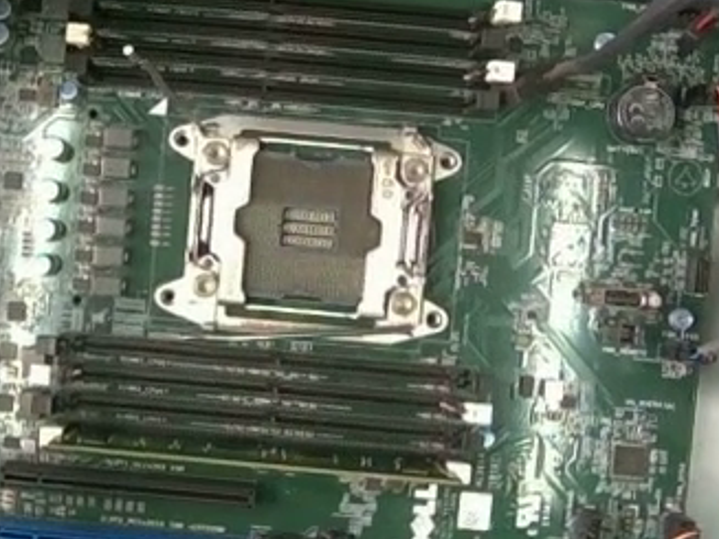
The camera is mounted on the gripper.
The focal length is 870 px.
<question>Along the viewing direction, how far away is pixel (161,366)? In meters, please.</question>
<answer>0.305 meters</answer>
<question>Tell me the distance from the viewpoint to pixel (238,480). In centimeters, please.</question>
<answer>31.0 centimeters</answer>
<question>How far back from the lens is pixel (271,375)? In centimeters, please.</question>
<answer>30.9 centimeters</answer>
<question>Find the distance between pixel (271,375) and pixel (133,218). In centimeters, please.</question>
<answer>7.5 centimeters</answer>
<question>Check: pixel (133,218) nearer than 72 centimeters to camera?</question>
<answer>Yes</answer>
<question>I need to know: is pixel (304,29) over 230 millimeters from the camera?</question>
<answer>Yes</answer>
